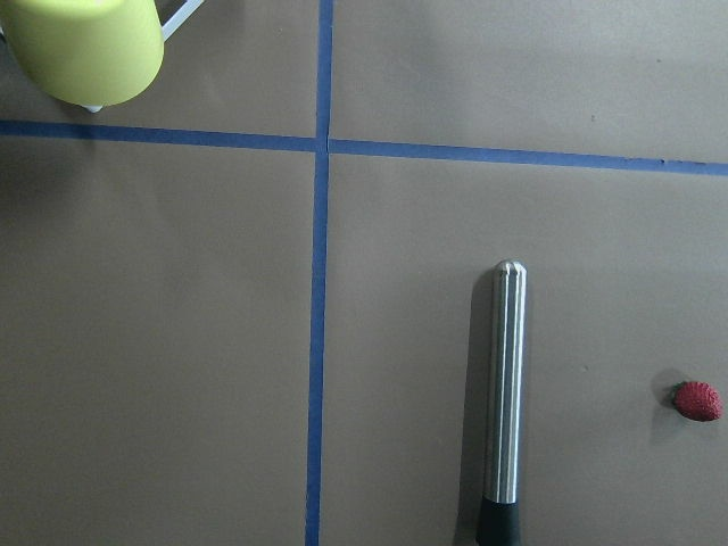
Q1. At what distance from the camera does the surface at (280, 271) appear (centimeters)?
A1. 37.1 centimeters

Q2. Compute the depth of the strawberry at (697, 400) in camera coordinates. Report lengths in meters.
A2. 0.392 meters

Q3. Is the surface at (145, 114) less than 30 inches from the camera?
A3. yes

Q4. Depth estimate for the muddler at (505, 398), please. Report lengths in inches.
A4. 14.9 inches

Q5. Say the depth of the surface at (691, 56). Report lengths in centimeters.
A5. 41.1 centimeters

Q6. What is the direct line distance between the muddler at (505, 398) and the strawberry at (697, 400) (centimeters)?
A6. 14.7 centimeters

